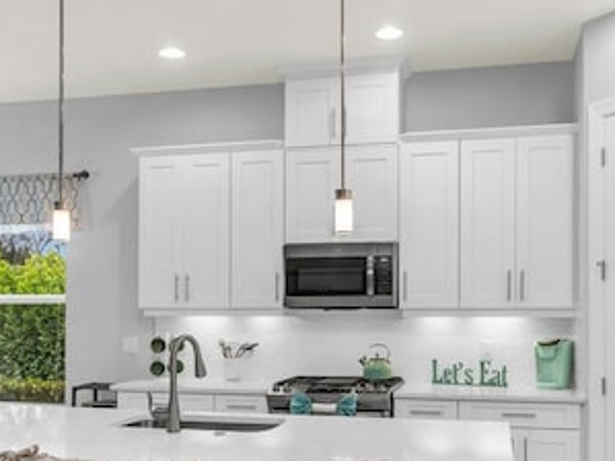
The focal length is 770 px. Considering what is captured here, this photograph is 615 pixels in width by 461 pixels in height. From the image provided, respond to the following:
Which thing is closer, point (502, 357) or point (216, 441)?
point (216, 441)

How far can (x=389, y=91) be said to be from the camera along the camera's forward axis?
4941 millimetres

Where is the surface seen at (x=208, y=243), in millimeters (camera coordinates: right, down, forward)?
(-655, 101, 5184)

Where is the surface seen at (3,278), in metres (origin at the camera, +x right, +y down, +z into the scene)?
(-2.38, 0.39, 6.11)

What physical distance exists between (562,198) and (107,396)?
3407 millimetres

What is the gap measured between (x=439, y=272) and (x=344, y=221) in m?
1.73

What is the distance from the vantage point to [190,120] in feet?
18.7

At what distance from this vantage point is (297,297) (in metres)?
4.90

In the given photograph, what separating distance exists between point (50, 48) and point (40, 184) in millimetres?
1340

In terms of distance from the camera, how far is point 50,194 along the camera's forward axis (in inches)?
231

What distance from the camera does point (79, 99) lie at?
5.92 meters

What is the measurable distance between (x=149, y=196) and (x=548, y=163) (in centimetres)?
260

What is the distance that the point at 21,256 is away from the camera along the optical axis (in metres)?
6.07

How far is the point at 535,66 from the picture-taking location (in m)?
5.12

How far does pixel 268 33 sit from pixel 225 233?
1307 millimetres

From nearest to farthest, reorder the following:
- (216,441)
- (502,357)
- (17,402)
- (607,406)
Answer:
(216,441)
(607,406)
(502,357)
(17,402)

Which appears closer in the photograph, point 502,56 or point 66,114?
point 502,56

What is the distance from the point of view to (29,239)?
605 cm

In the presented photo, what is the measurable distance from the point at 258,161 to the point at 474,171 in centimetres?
139

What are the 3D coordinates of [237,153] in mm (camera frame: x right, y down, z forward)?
(-455, -489, 5175)

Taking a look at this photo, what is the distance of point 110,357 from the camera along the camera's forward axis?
5622 mm

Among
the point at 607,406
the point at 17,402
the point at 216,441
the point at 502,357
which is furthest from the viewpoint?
the point at 17,402

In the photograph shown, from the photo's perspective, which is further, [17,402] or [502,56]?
[17,402]
